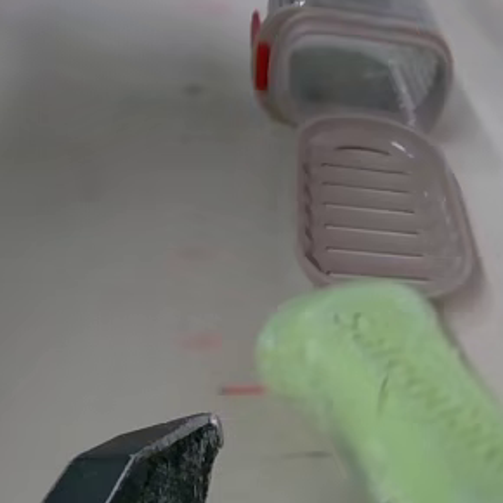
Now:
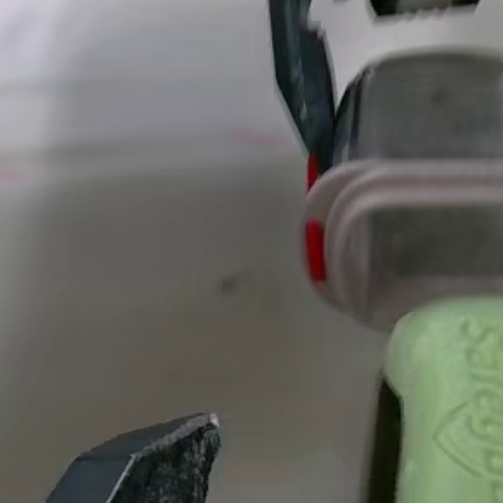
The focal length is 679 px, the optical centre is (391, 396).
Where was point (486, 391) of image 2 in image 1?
moved
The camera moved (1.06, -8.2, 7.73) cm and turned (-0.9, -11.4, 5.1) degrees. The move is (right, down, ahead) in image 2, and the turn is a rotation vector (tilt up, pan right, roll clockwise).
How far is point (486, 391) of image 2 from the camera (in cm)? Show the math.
In image 1: it moved, so can't triangulate
Depth by eye ≈ 13.1 cm
